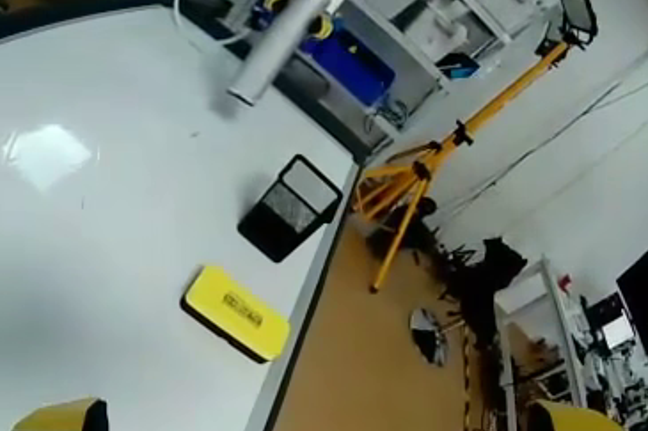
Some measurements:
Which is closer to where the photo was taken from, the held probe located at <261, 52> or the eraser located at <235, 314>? the eraser
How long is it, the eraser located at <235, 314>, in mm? around 112 millimetres
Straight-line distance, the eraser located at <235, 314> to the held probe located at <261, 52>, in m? Looks like 0.334 metres.
